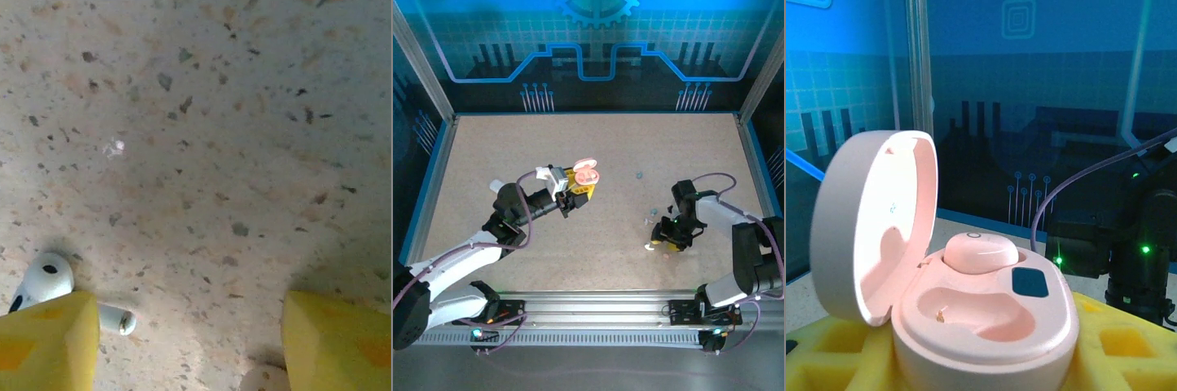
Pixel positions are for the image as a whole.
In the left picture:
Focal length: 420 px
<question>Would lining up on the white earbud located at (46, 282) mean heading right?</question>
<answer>No</answer>
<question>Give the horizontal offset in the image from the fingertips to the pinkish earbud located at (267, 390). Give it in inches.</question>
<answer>Right by 0.8 inches</answer>
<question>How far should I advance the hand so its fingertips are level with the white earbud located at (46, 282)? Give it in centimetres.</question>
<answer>~1.1 centimetres</answer>
